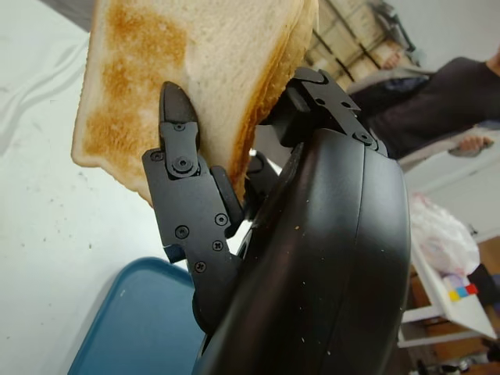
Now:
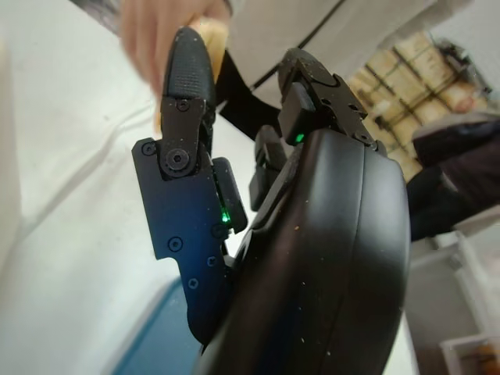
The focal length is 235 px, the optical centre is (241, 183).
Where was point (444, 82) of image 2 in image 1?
[374, 41]
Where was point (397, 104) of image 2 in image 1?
[334, 62]
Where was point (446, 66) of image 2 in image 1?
[377, 24]
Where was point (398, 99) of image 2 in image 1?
[334, 58]
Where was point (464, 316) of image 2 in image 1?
hidden
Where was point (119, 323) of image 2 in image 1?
[63, 327]
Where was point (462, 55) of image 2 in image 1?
[391, 14]
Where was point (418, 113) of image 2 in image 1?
[351, 71]
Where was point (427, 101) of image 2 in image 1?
[360, 60]
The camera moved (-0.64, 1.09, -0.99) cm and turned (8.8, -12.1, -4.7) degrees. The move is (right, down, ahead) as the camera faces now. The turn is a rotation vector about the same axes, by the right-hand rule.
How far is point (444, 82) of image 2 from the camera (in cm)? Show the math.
In image 1: (374, 41)
Lens distortion: small
With the camera's turn undone = (374, 41) rotated by (-8.8, 12.1, 4.7) degrees = (446, 83)
Shift in x = 446 − 444 = 2 px, too small to triangulate
Estimated depth ≈ 270.3 cm
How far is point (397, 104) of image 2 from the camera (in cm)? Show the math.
In image 1: (334, 62)
Lens distortion: small
With the camera's turn undone = (334, 62) rotated by (-8.8, 12.1, 4.7) degrees = (398, 104)
Shift in x = 398 − 397 = 1 px, too small to triangulate
Estimated depth ≈ 292.7 cm
